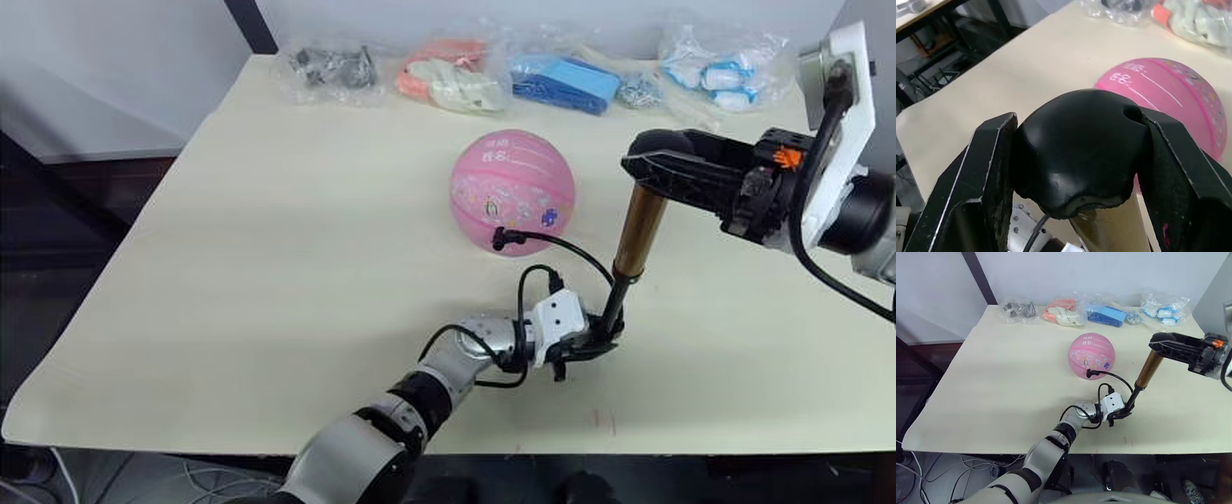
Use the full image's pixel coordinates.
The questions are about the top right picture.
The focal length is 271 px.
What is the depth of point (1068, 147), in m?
0.075
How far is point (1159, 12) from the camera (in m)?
0.623
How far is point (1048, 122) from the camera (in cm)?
8.3
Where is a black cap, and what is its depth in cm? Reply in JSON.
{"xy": [1075, 145], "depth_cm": 7.5}
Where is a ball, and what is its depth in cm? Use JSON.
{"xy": [1175, 92], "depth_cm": 28.8}
